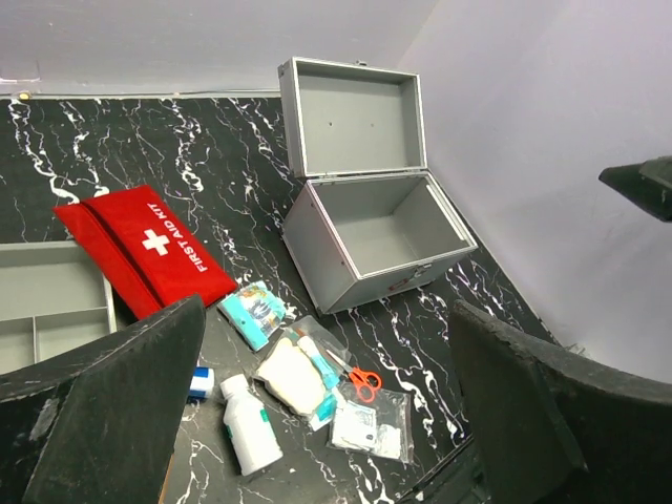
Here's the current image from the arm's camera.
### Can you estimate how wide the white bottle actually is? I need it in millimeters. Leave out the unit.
43

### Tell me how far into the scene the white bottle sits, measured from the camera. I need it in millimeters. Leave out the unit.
435

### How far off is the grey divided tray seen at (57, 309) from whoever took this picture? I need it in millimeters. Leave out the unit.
447

